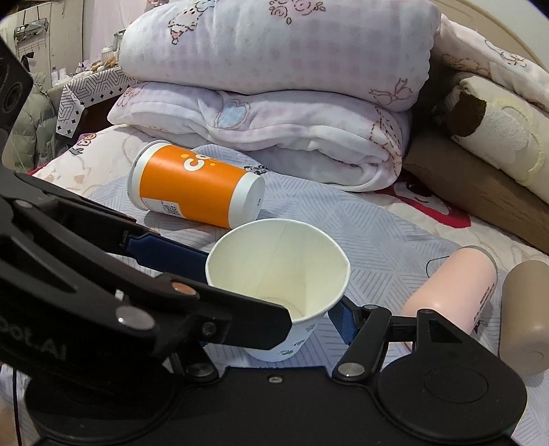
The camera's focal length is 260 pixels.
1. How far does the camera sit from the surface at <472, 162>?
33.4 centimeters
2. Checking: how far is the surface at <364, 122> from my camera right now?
31.2 centimeters
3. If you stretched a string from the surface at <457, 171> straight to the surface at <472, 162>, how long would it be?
3.9 centimeters
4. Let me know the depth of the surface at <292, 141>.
36.4 centimeters
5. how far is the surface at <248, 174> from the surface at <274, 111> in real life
17.7 centimeters
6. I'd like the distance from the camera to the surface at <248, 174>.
24.1 centimeters
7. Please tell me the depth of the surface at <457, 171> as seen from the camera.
35.0 centimeters
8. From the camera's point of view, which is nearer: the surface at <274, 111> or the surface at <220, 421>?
The surface at <220, 421>
